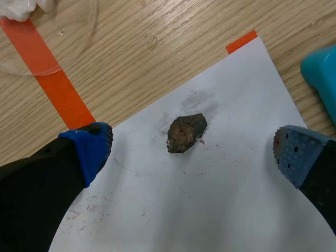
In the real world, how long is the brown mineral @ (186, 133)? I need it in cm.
close to 3.0 cm
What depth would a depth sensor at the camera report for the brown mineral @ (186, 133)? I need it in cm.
I'd say 11.6 cm.
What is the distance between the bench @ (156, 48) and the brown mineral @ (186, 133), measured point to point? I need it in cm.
The distance is about 5.7 cm.
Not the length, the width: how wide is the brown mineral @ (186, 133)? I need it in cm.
1.7 cm wide.
